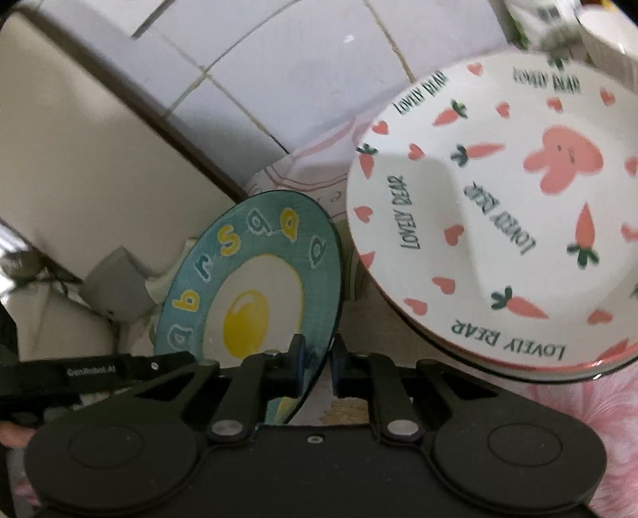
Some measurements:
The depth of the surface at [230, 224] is 22.4 centimetres.
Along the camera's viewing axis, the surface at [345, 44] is 20.0 centimetres out.
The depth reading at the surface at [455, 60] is 20.8 centimetres.
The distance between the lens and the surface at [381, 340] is 14.3 centimetres.
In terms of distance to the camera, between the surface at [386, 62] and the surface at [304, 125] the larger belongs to the surface at [304, 125].
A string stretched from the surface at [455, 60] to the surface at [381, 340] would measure 27.0 centimetres.
